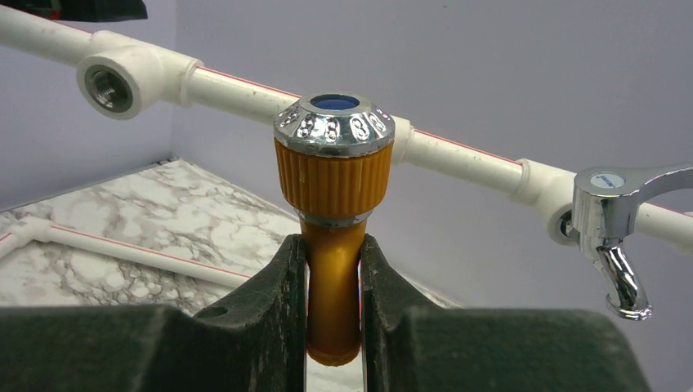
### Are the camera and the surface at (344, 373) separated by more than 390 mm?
Yep

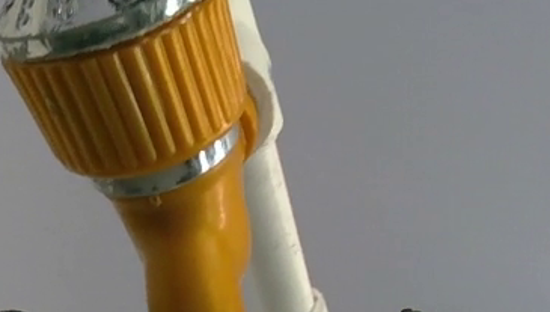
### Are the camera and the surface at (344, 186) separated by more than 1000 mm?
Nope

